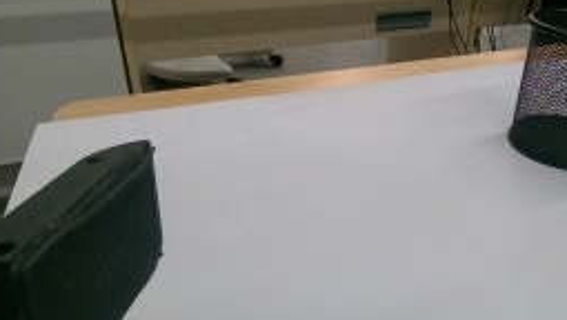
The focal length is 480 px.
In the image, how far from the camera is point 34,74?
132.9 cm

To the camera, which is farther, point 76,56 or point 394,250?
point 76,56

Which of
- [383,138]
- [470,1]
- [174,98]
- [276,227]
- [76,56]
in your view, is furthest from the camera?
[470,1]

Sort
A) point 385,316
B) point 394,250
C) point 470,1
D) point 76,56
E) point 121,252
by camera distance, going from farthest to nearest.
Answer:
point 470,1
point 76,56
point 394,250
point 385,316
point 121,252

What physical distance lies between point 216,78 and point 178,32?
56.6 centimetres

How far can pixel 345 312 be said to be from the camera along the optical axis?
0.759 feet

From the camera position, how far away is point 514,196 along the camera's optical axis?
11.97 inches

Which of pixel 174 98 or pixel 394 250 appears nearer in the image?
pixel 394 250

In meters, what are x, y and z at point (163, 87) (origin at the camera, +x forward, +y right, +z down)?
(2.030, -0.487, -0.300)

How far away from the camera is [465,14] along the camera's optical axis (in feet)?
5.29

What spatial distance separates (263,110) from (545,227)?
9.78 inches

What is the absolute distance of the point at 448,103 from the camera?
43.4 centimetres

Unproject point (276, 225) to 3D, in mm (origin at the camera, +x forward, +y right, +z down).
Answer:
(291, -3, 38)

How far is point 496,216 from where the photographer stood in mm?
287

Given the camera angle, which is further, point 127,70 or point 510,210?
point 127,70

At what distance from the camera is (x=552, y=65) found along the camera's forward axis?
311 mm

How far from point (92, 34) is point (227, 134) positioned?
1.09 metres

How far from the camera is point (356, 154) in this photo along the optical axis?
1.180 ft

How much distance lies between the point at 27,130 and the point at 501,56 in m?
1.26

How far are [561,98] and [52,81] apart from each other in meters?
1.33

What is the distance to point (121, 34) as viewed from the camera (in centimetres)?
136.6

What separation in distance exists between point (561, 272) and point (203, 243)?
19.5cm

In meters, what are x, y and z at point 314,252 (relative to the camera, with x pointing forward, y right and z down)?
(0.269, 0.018, 0.050)
